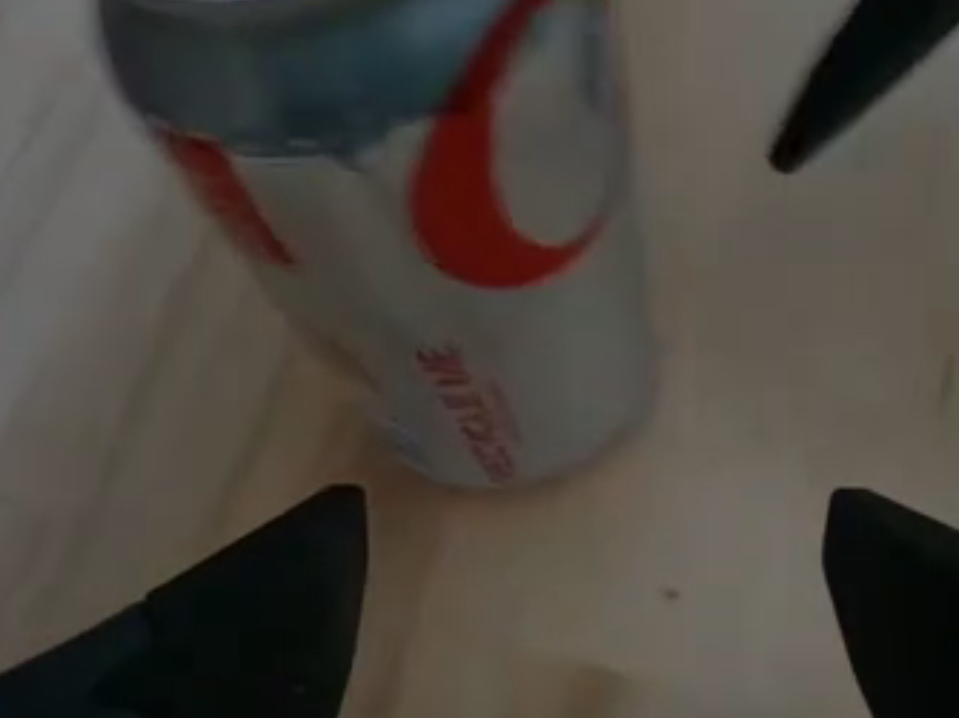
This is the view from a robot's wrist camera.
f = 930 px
what's the side-to-side gap from the fingers to the can at (385,167) 2.6 cm left.
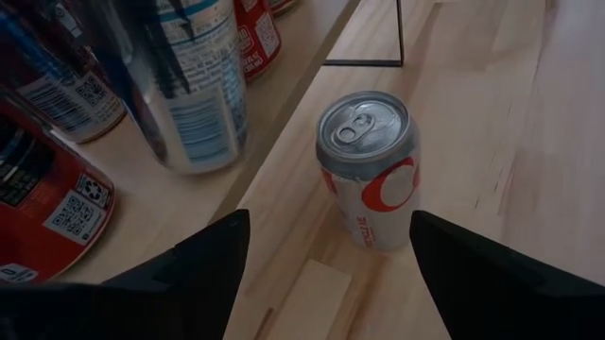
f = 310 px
what's the side-to-side gap from the fingers to the silver Diet Coke can at (369,170) 2.5 cm right.
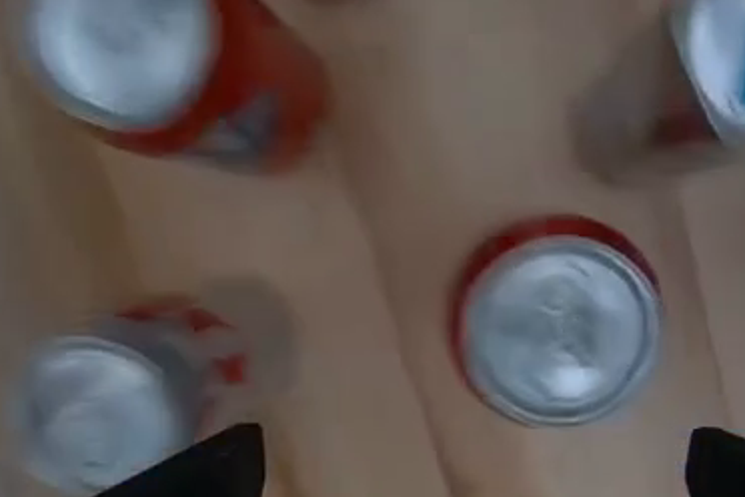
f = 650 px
what's the side-to-side gap from the fingers to the red can at (555,325) 2.6 cm right.
